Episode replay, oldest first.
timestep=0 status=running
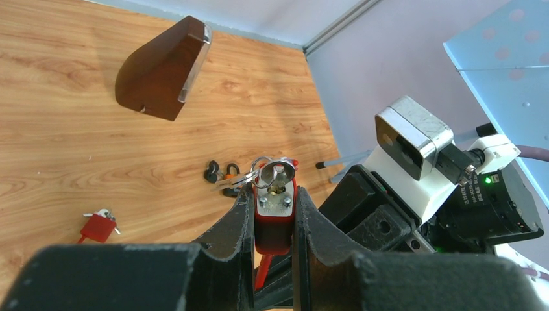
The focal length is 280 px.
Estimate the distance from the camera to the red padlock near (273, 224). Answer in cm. 11.5 cm
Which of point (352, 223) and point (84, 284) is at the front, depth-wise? point (84, 284)
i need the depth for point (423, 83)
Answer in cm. 76.7 cm
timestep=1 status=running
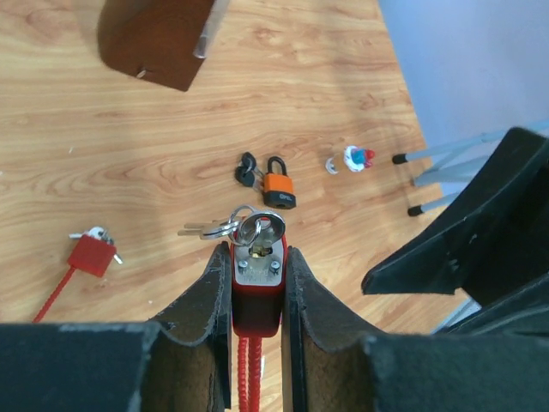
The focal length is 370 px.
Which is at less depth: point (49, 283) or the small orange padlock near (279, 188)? point (49, 283)
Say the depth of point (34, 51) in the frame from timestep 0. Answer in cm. 43.2 cm
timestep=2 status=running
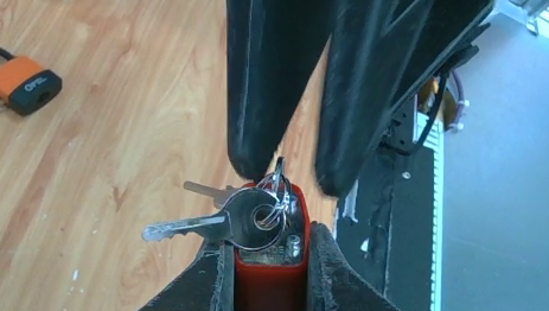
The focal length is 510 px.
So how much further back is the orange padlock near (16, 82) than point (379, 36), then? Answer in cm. 32.3 cm
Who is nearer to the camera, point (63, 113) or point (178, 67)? point (63, 113)
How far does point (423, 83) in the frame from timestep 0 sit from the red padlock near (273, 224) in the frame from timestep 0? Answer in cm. 80.5 cm
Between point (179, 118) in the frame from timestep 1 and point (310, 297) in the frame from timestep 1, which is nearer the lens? point (310, 297) in the frame from timestep 1
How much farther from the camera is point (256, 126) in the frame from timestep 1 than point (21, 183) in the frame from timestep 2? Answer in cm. 10.5 cm
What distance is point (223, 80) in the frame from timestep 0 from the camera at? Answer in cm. 67.1 cm
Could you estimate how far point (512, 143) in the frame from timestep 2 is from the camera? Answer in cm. 67.6 cm
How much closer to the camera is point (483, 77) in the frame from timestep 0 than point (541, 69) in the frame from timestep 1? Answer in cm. 18.4 cm
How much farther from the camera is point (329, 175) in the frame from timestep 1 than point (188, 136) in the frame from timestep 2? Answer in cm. 9.5 cm
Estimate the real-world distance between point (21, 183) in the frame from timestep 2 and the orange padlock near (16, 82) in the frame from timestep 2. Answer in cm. 8.7 cm
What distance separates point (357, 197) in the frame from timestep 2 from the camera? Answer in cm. 53.7 cm
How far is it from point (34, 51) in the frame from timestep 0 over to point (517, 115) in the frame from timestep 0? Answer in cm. 79.5 cm
